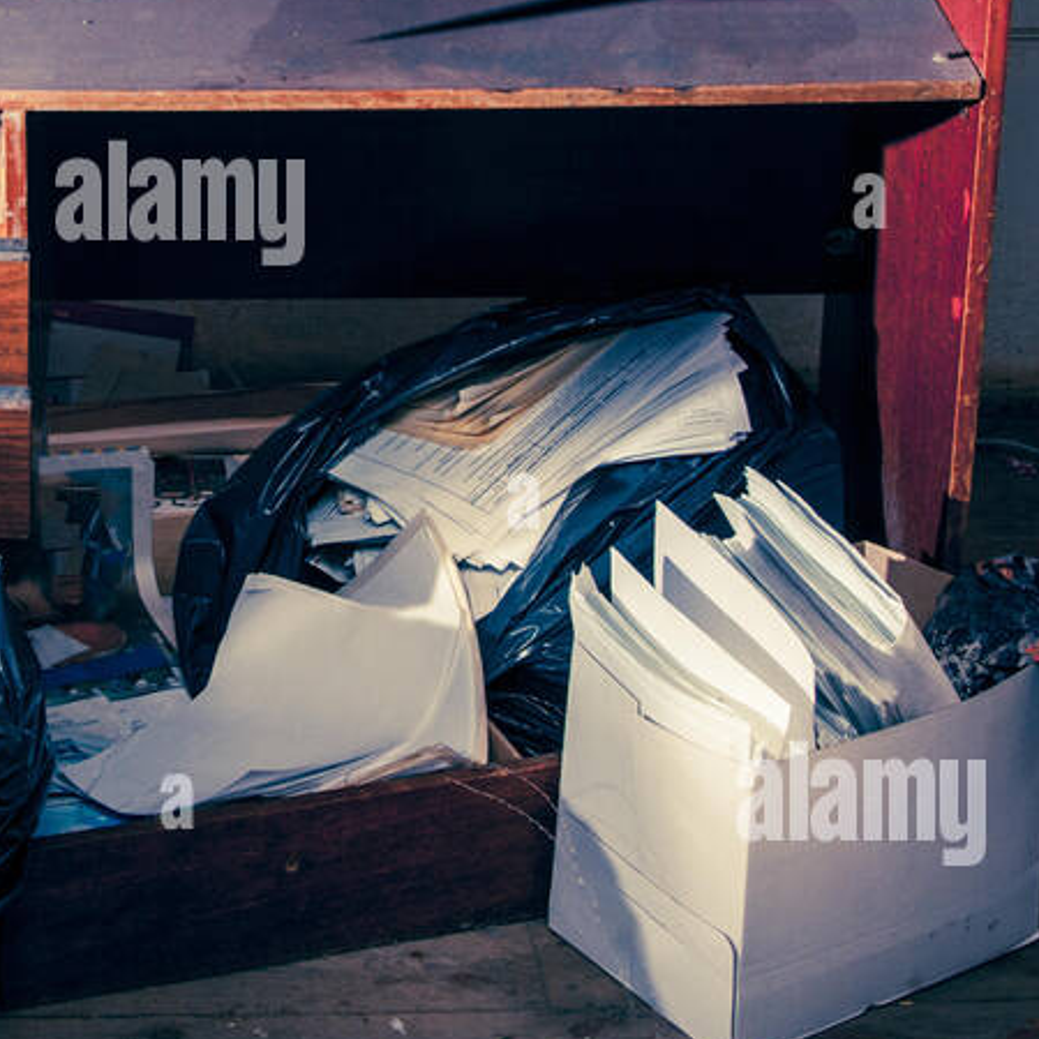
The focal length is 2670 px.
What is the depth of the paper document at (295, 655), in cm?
237.3
